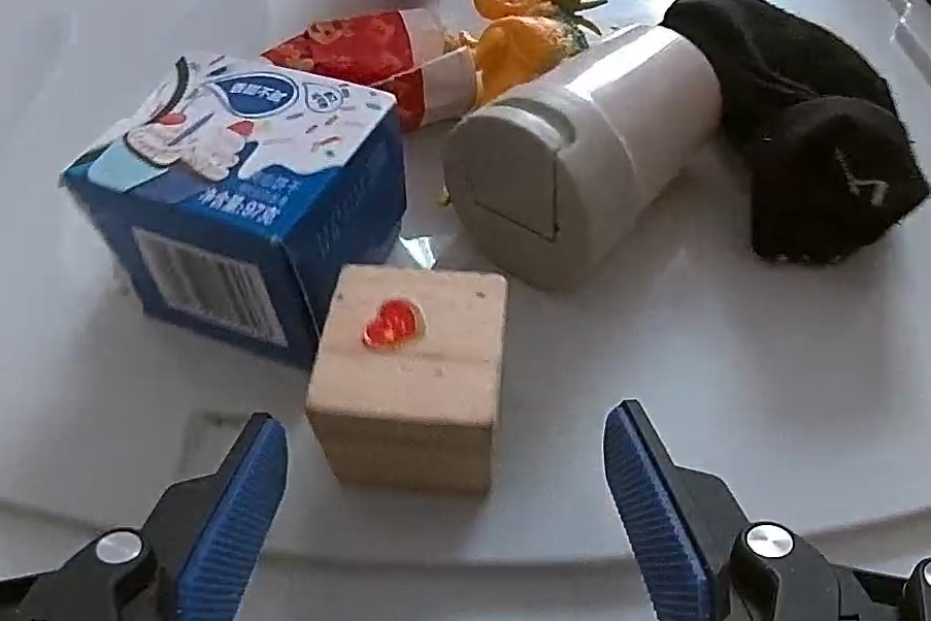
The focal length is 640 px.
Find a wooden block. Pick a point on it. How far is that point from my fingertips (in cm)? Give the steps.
Where the fingertips would meet: pixel (451, 440), depth ≈ 12.9 cm
Wooden block: pixel (408, 413), depth ≈ 10.8 cm
Ahead = object depth − fingertip depth = 10.8 − 12.9 = -2.1 cm
Right of the fingertips ≈ -0.8 cm
Down from the fingertips ≈ -1.1 cm
Distance = √(ahead² + right² + down²) = √((-2.1)² + (-0.8)² + (-1.1)²) = 2.5 cm
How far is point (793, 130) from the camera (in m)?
0.151
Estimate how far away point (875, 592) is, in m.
0.067
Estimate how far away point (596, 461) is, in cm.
13.6
